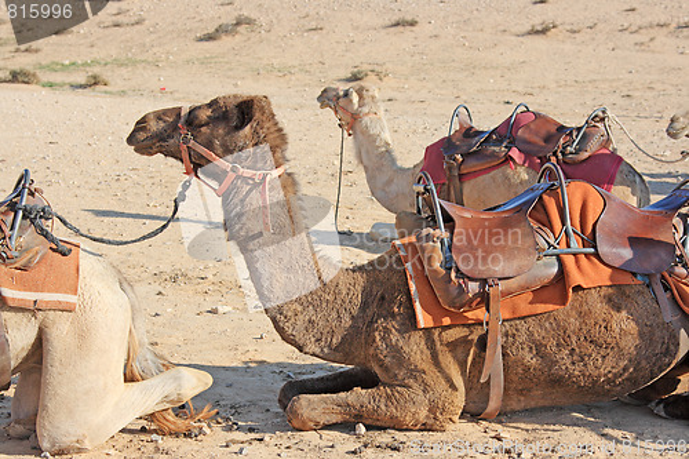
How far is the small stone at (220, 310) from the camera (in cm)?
709.6
